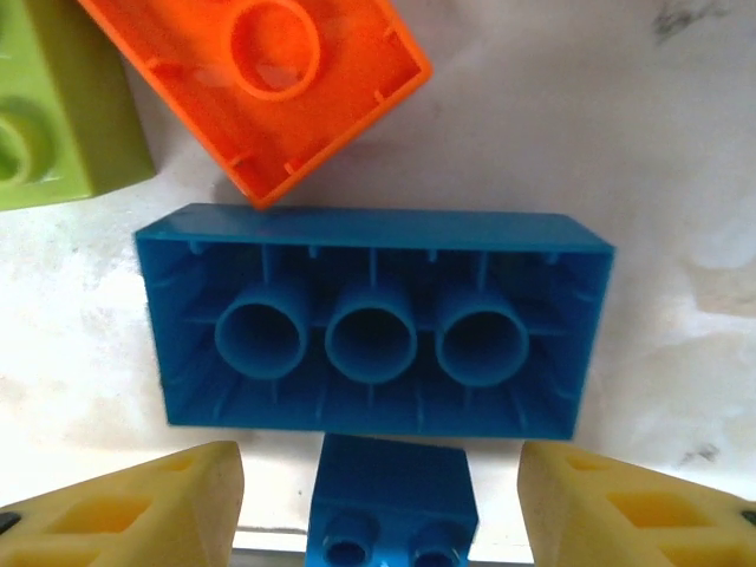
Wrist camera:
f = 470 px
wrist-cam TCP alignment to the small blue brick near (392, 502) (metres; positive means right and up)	(0.002, -0.001)
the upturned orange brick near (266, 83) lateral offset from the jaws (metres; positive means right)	-0.017
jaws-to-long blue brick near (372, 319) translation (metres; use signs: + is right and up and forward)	(-0.002, 0.034, -0.001)
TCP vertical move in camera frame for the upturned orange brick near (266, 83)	up
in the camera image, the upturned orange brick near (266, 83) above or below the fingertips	above
